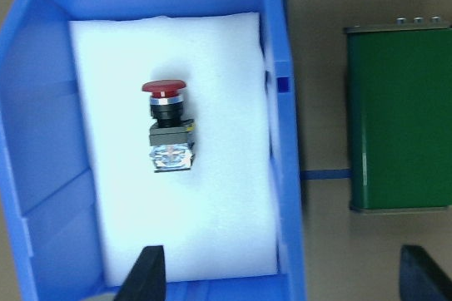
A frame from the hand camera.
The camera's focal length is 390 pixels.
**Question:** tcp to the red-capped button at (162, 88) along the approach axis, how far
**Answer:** approximately 16.7 cm

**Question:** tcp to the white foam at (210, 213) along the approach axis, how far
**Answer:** approximately 20.5 cm

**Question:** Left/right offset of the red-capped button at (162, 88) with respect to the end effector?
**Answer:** 9.1 cm left

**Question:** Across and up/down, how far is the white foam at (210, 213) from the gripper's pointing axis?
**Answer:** 5.8 cm left and 6.1 cm down

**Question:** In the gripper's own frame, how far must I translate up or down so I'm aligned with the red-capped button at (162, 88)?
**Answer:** 6.1 cm up

